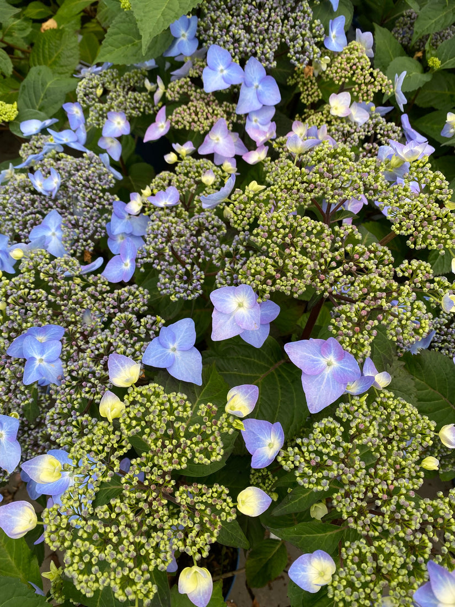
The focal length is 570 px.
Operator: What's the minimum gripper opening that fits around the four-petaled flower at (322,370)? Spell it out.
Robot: thirty-five millimetres
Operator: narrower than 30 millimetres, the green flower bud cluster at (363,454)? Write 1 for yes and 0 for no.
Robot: 0
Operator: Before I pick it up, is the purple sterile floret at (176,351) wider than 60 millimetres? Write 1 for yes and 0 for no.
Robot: 0
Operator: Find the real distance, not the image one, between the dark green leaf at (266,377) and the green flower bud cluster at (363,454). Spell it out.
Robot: eighty-three millimetres
